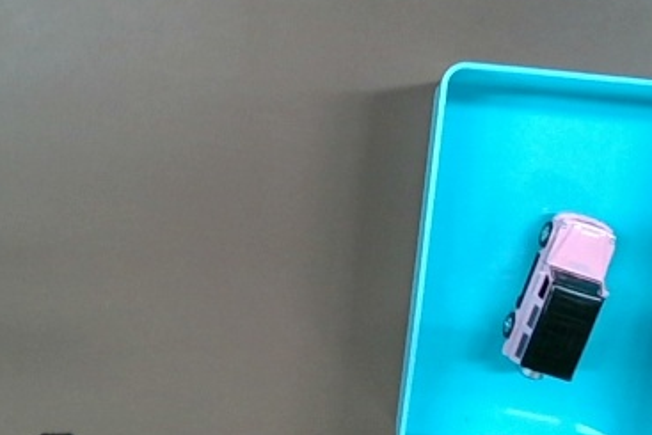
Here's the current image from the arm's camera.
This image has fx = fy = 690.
Would lifting the pink jeep toy straight up in the picture leave it on the right side of the image?

yes

Suppose the image is cut down the middle and the two halves trade places. Would the pink jeep toy then sit in the right-hand half?

no

